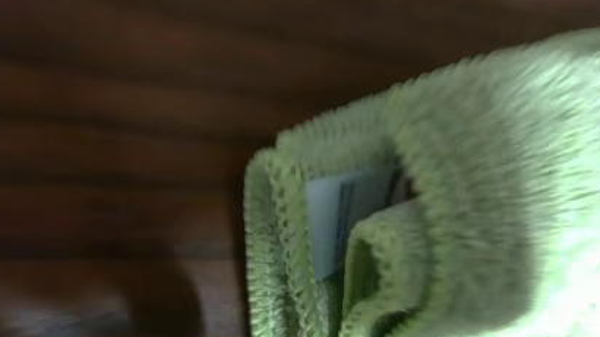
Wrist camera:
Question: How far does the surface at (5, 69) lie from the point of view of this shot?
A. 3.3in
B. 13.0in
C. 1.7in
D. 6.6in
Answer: A

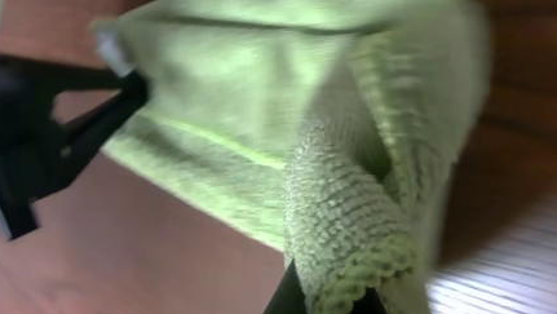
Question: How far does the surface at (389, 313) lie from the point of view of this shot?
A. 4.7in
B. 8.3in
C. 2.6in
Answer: C

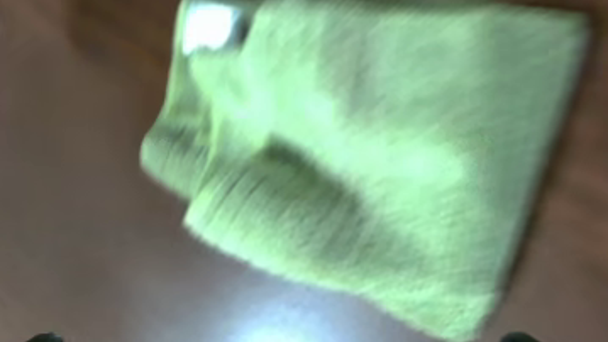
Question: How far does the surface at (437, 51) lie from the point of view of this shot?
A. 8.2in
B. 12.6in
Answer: A

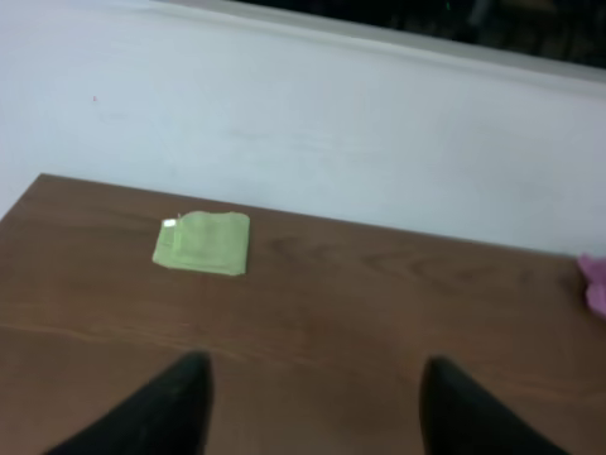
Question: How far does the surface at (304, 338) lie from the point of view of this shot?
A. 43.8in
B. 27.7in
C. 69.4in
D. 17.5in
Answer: B

